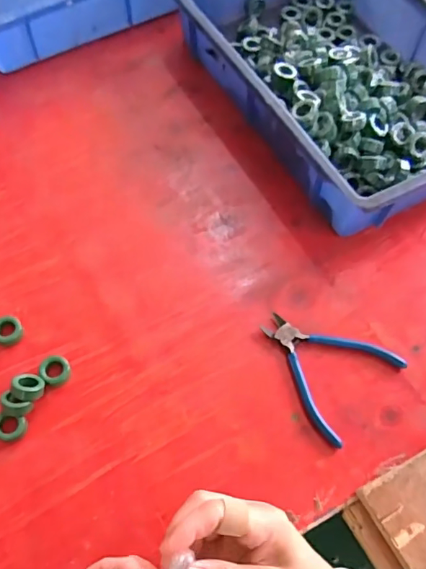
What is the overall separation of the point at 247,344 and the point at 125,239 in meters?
0.195

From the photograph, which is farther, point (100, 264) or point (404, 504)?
point (100, 264)

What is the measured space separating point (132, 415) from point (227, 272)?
0.643 ft

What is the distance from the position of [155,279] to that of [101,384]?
0.455ft

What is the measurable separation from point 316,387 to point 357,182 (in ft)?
0.855

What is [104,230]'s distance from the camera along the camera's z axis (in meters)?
0.592

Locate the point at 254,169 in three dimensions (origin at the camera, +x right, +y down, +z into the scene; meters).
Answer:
(0.051, -0.141, 0.647)

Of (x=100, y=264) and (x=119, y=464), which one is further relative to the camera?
(x=100, y=264)

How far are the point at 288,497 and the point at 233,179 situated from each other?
385mm

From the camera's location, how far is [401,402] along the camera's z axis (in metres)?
0.495

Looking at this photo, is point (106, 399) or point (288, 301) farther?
point (288, 301)

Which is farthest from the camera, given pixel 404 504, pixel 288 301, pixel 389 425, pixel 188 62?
pixel 188 62

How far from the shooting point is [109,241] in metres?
0.584

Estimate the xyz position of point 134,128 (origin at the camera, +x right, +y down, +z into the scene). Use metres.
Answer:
(-0.105, -0.202, 0.680)

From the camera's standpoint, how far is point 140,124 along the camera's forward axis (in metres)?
0.684

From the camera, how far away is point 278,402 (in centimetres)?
48.3

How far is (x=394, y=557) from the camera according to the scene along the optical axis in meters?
0.414

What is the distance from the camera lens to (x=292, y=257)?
582 millimetres

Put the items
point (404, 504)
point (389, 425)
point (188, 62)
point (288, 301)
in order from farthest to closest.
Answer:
point (188, 62), point (288, 301), point (389, 425), point (404, 504)

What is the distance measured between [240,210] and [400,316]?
223mm

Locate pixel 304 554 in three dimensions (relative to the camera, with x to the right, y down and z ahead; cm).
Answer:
(6.3, 18.3, 30.9)

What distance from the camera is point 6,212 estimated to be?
0.602 meters

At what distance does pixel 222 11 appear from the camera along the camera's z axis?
30.37 inches
